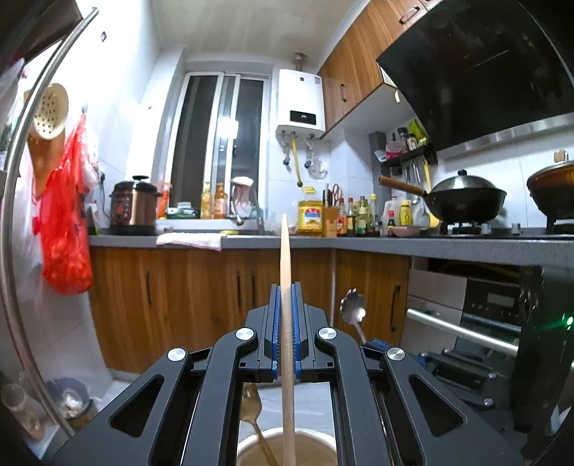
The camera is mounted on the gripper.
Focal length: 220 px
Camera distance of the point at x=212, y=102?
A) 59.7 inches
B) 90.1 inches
A
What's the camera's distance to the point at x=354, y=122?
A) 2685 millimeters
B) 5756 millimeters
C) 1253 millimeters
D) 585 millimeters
C
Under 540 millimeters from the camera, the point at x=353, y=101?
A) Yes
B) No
B
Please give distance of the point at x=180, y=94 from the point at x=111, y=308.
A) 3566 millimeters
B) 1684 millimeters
B
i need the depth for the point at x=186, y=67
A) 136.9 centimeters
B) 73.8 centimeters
A
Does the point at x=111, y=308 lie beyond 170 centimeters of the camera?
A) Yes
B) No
B
